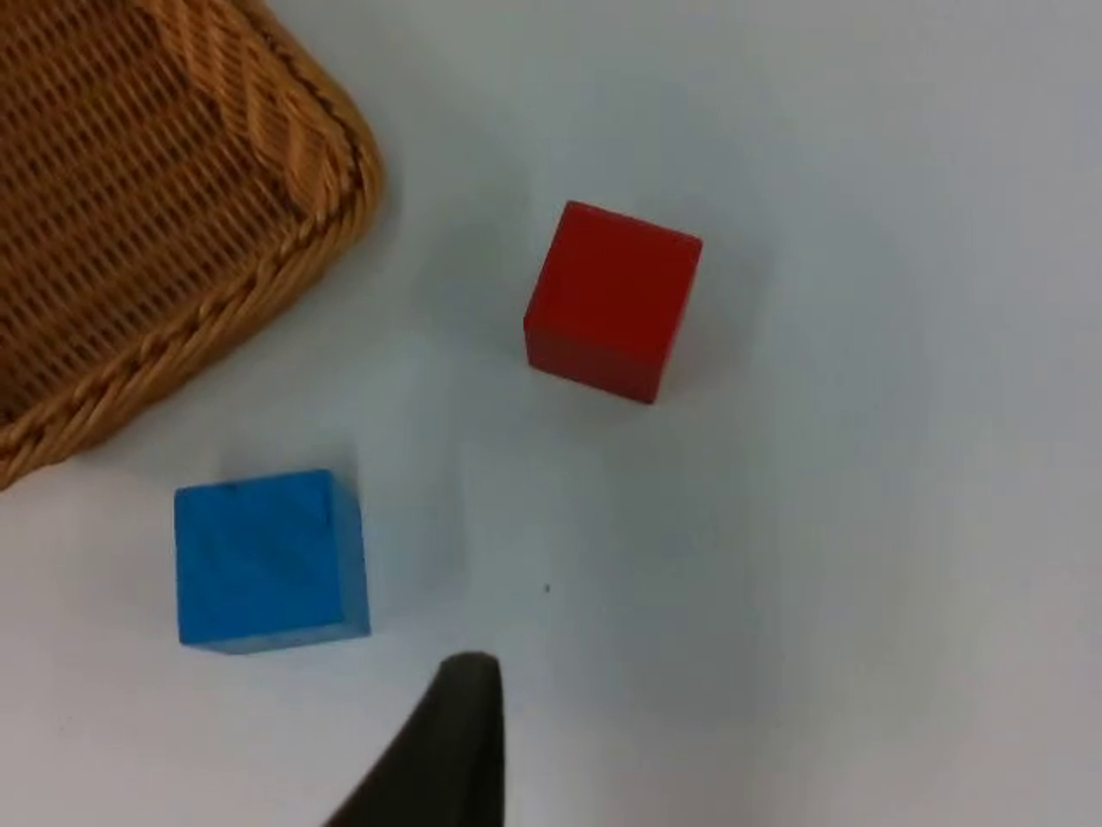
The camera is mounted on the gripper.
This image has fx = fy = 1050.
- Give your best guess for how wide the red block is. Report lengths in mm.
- Around 49 millimetres.
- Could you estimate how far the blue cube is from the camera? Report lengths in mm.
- Around 328 millimetres.
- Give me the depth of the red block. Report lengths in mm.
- Around 353 millimetres.
